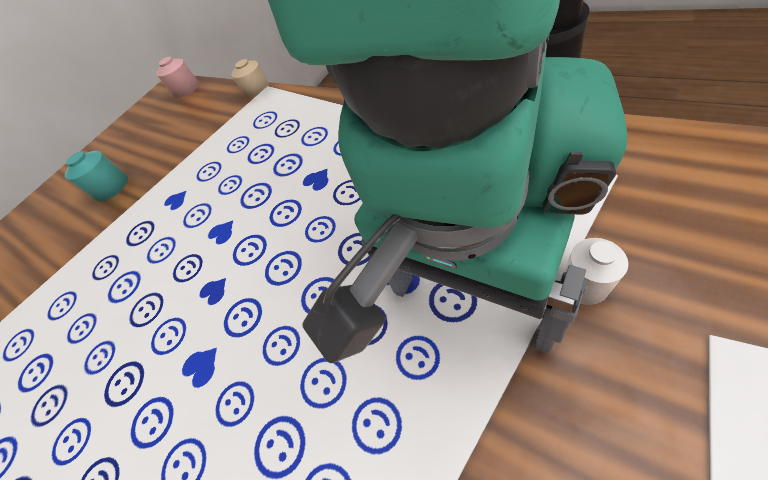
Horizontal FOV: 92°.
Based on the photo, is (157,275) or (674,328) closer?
(674,328)

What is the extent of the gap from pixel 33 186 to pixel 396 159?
1448mm

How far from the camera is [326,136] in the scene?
485 mm

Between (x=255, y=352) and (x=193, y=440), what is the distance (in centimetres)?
8.0

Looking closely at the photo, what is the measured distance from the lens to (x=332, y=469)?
0.26 metres

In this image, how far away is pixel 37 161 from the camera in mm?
1105

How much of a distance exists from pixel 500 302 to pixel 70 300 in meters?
0.49

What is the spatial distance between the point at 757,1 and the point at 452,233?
216.9 centimetres

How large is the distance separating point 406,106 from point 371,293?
8.3 centimetres

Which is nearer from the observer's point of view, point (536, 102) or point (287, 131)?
point (536, 102)

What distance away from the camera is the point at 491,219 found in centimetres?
13.8

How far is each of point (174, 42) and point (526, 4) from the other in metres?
1.63

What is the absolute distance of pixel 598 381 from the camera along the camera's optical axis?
25.3 centimetres

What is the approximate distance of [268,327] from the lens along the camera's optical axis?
34.2 cm

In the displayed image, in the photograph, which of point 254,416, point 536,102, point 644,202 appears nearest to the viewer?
point 536,102

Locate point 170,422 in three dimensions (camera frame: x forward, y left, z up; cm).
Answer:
(31.4, 18.1, -15.5)

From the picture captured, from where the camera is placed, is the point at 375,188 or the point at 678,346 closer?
the point at 375,188

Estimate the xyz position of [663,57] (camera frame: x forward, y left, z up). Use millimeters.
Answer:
(1460, -1102, 719)

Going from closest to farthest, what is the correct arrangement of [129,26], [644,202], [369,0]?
[369,0] → [644,202] → [129,26]

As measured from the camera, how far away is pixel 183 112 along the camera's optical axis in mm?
633

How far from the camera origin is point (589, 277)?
25.3 cm

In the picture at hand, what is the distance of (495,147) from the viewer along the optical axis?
0.12 m

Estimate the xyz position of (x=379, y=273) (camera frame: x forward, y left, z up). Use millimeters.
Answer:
(162, 2, -15)
